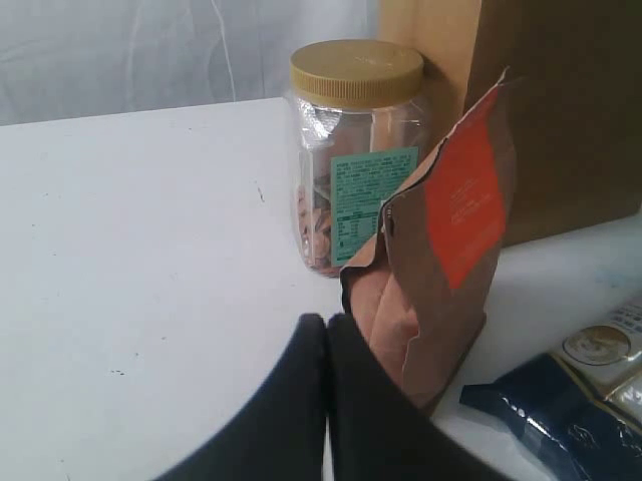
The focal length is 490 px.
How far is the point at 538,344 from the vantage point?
0.337 metres

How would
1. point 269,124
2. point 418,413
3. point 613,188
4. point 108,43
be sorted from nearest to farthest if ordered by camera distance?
point 418,413, point 613,188, point 269,124, point 108,43

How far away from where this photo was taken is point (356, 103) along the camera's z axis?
31.5cm

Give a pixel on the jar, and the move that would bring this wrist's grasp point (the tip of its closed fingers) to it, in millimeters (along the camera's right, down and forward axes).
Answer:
[355, 151], offset (23, -77, 211)

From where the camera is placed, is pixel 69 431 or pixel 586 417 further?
pixel 69 431

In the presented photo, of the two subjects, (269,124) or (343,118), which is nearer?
(343,118)

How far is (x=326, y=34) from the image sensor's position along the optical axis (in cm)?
75.9

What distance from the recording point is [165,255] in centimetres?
42.2

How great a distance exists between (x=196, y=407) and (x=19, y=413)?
105 mm

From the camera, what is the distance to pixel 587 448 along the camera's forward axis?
24.3 cm

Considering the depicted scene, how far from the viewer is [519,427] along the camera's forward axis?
0.879 ft

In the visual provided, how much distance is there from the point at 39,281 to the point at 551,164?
40.9 cm

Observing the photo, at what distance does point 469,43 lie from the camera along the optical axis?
12.26 inches

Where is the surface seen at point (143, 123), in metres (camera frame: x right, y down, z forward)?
(-0.232, -0.125, 0.655)

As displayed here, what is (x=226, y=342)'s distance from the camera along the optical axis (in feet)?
1.117

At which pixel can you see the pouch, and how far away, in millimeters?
[451,250], 242 millimeters

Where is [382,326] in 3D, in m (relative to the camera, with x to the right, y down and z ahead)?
(0.030, 0.051, 0.235)

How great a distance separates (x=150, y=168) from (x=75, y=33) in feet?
0.972

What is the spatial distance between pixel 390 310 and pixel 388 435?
0.160m
